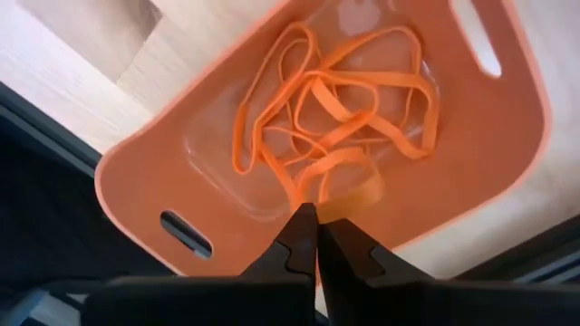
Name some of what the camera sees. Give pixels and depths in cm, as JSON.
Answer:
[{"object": "orange basket", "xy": [507, 172], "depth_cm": 10.6}]

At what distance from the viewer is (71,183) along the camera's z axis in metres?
0.19

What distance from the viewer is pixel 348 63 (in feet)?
0.46

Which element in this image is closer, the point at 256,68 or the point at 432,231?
the point at 432,231

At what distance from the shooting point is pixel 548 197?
0.568 feet

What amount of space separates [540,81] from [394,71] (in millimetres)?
62

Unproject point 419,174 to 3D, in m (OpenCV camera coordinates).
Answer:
(0.060, 0.005, 0.137)

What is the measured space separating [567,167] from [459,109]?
0.09 m

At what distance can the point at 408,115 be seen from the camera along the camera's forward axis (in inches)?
5.76

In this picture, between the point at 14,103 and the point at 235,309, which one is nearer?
the point at 235,309

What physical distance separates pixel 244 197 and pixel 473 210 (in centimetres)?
11.9

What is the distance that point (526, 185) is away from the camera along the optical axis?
0.558 feet

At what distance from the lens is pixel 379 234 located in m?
0.13

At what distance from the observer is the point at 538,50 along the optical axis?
137 mm

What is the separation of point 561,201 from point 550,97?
69 mm

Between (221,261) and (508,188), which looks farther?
(221,261)

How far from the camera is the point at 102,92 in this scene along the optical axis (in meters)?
0.16

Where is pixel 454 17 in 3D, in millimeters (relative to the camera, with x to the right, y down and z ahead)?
(57, -51, 101)
